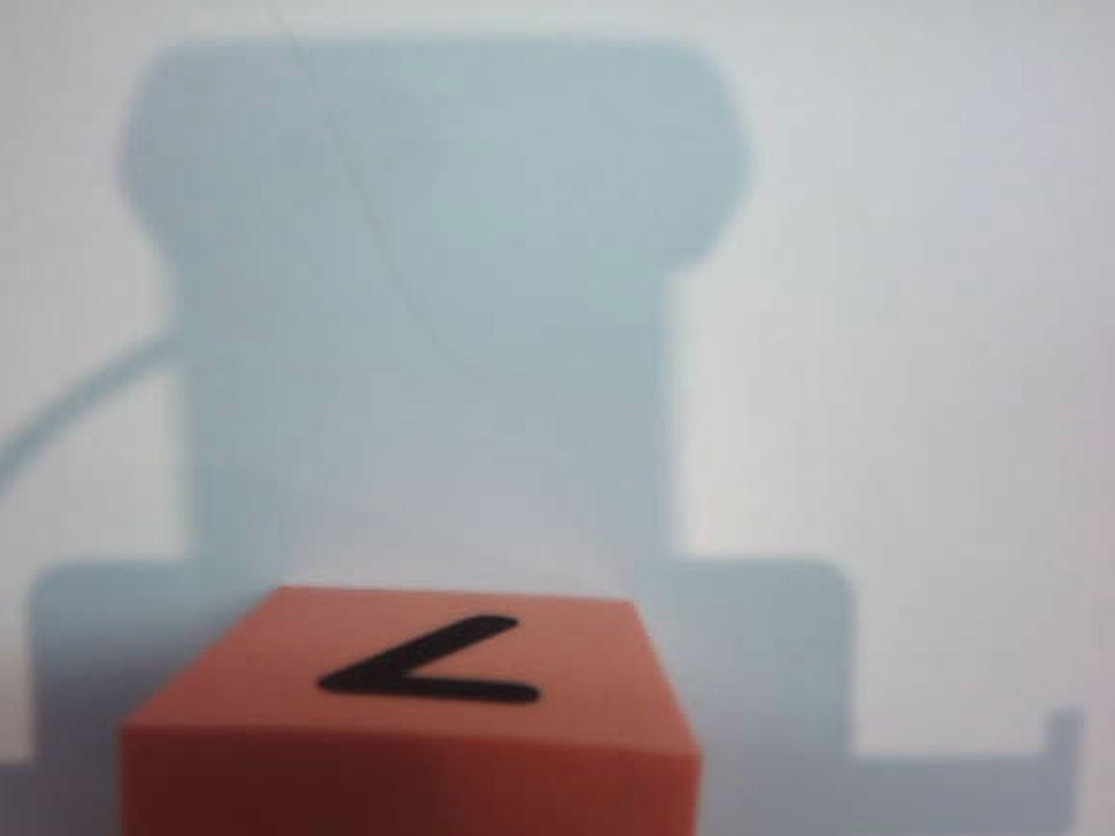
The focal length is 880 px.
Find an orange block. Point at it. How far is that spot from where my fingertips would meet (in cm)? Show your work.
Where the fingertips would meet: pixel (423, 806), depth ≈ 9.6 cm
Orange block: pixel (375, 761), depth ≈ 7.3 cm
Ahead = object depth - fingertip depth = 7.3 - 9.6 = -2.3 cm
Right of the fingertips ≈ -0.2 cm
Down from the fingertips ≈ -1.2 cm
Distance = √(ahead² + right² + down²) = √((-2.3)² + (-0.2)² + (-1.2)²) = 2.6 cm
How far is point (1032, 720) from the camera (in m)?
0.13
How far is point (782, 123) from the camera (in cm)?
12.2
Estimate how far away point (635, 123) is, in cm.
12.2
